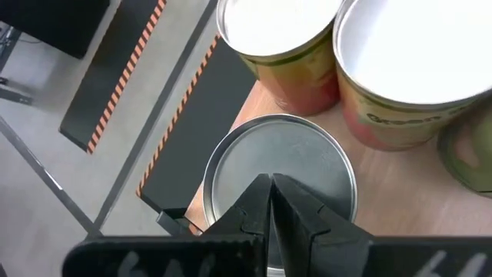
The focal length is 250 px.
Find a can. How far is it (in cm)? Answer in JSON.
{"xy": [279, 143], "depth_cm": 14.0}
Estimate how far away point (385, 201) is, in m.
0.168
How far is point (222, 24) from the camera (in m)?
0.131
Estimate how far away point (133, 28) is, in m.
1.801
